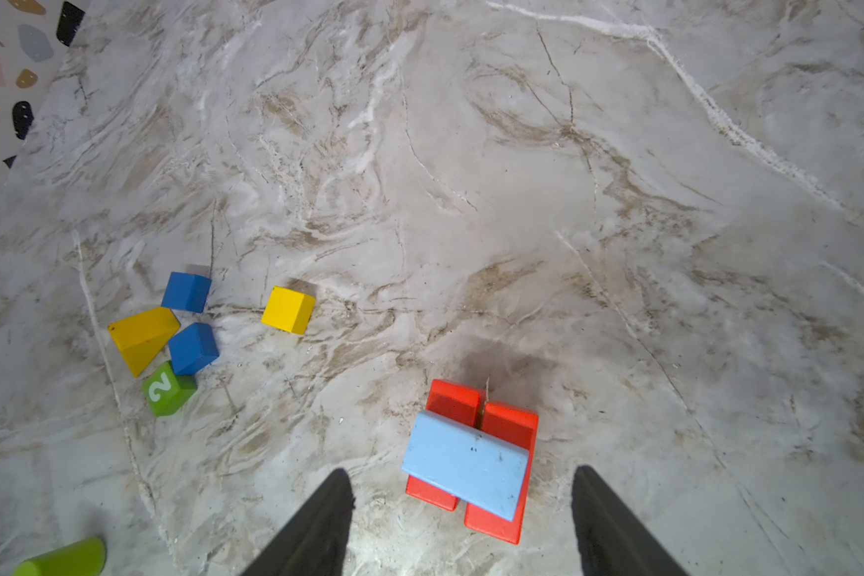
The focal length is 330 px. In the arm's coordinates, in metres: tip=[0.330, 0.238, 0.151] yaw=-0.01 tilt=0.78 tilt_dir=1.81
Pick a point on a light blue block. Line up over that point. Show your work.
Light blue block: at (461, 459)
Going straight down, the gripper lands at: (495, 448)
Error right in the image ≈ -0.017 m
Error up in the image ≈ -0.005 m
Image right, in the arm's axes = (cos(yaw), sin(yaw)) = (cos(-0.01), sin(-0.01)) = (1.000, -0.010)
Image up, in the arm's axes = (-sin(yaw), cos(yaw)) = (0.010, 1.000)
Move = error right × image right + error up × image up = -0.017 × (1.000, -0.010) + (-0.005) × (0.010, 1.000) = (-0.017, -0.005) m
New position = tip + move = (0.330, 0.238) + (-0.017, -0.005) = (0.313, 0.233) m
Length of the move = √((-0.017)² + (-0.005)²) = 0.018 m
Already lined up (within 0.02 m)? 0.018 < 0.02, so yes
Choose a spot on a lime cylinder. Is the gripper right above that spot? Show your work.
Lime cylinder: at (84, 554)
Going straight down, the gripper lands at: (495, 448)
Error right in the image ≈ -0.322 m
Error up in the image ≈ -0.083 m
Image right, in the arm's axes = (cos(yaw), sin(yaw)) = (cos(-0.01), sin(-0.01)) = (1.000, -0.010)
Image up, in the arm's axes = (-sin(yaw), cos(yaw)) = (0.010, 1.000)
Move = error right × image right + error up × image up = -0.322 × (1.000, -0.010) + (-0.083) × (0.010, 1.000) = (-0.323, -0.080) m
New position = tip + move = (0.330, 0.238) + (-0.323, -0.080) = (0.007, 0.158) m
Length of the move = √((-0.323)² + (-0.080)²) = 0.333 m
Lined up (within 0.02 m)? 0.333 ≥ 0.02, so no
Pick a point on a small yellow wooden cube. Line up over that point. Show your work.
Small yellow wooden cube: at (289, 308)
Going straight down, the gripper lands at: (495, 448)
Error right in the image ≈ -0.165 m
Error up in the image ≈ 0.086 m
Image right, in the arm's axes = (cos(yaw), sin(yaw)) = (cos(-0.01), sin(-0.01)) = (1.000, -0.010)
Image up, in the arm's axes = (-sin(yaw), cos(yaw)) = (0.010, 1.000)
Move = error right × image right + error up × image up = -0.165 × (1.000, -0.010) + 0.086 × (0.010, 1.000) = (-0.164, 0.088) m
New position = tip + move = (0.330, 0.238) + (-0.164, 0.088) = (0.166, 0.326) m
Length of the move = √((-0.164)² + 0.088²) = 0.186 m
Already lined up (within 0.02 m)? 0.186 ≥ 0.02, so no
